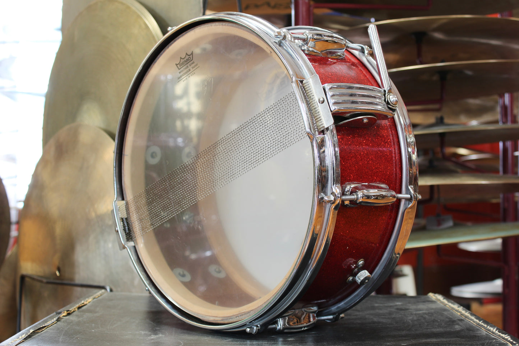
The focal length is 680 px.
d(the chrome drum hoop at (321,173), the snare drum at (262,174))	12.9 cm
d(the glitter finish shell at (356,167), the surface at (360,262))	11.7 cm
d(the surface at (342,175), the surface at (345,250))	9.2 cm
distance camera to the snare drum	85.0 cm
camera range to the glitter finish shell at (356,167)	77.1 cm
